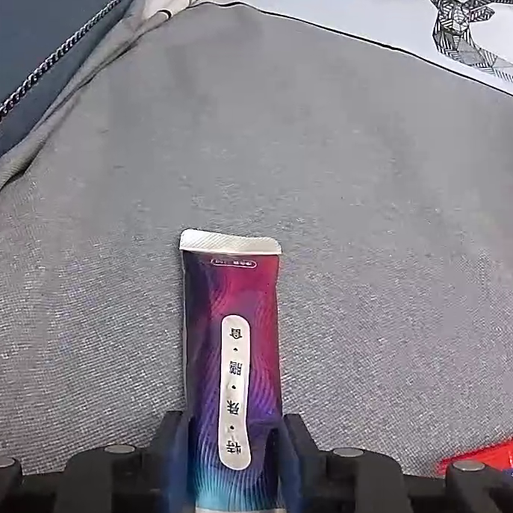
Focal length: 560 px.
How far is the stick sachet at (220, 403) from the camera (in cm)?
16.1
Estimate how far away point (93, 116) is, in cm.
27.1
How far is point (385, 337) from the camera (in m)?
0.22
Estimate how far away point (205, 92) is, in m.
0.31
